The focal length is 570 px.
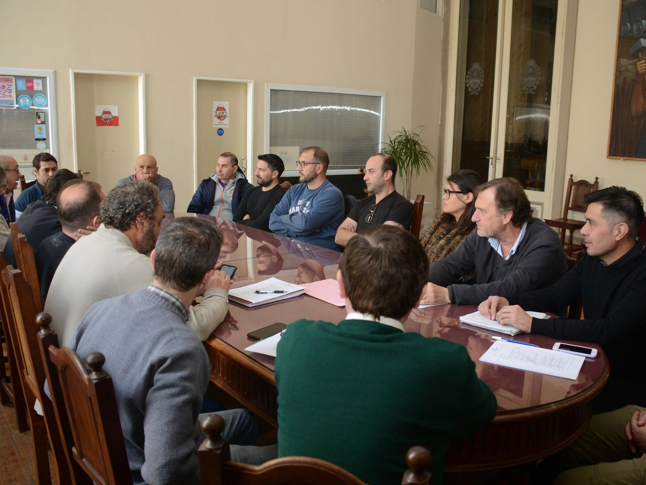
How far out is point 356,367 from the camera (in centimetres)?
111

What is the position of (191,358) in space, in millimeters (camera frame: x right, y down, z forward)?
(-308, 272, 1341)

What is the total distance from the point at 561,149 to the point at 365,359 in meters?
6.85

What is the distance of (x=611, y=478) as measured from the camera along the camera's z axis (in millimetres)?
1685

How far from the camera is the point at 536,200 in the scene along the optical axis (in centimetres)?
749

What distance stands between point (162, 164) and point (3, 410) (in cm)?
391

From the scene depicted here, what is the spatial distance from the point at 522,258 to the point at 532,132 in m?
5.53

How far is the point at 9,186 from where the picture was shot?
4256mm

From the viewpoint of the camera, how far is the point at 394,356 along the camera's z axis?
111 centimetres

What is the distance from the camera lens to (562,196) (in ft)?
23.9

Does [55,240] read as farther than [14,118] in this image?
No

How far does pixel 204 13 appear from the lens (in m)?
6.33

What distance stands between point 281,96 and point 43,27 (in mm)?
2724

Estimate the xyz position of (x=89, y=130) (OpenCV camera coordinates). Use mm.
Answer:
(-2460, -1176, 6025)

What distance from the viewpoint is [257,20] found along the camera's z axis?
6720 mm

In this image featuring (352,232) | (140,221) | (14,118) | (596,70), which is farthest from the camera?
(596,70)

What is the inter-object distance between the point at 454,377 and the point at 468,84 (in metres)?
7.70

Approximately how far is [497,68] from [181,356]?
734 centimetres

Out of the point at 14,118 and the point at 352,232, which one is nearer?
the point at 352,232

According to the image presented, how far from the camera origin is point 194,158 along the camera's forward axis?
21.5 feet

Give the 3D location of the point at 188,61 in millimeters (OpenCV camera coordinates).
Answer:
(-1490, -2000, 6334)

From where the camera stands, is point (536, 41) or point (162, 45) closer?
point (162, 45)

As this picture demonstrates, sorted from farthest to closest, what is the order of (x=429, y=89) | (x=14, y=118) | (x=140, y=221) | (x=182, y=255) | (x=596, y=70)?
(x=429, y=89)
(x=596, y=70)
(x=14, y=118)
(x=140, y=221)
(x=182, y=255)
